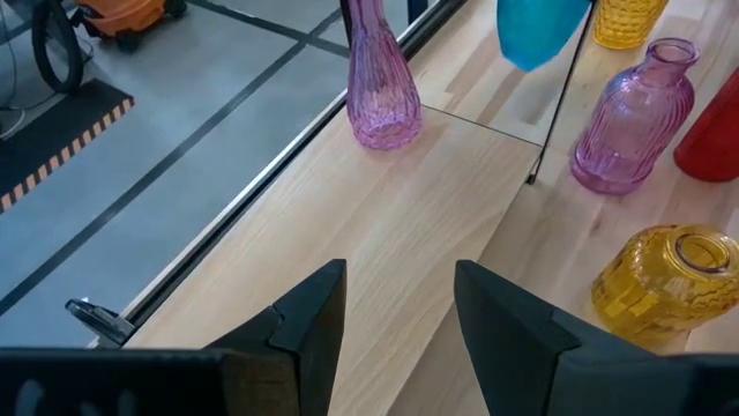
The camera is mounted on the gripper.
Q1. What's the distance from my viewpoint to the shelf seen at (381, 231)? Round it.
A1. 31 centimeters

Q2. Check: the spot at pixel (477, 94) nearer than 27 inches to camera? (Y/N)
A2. Y

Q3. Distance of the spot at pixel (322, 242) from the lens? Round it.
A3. 31 centimeters

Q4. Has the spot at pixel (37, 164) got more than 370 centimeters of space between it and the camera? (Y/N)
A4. N

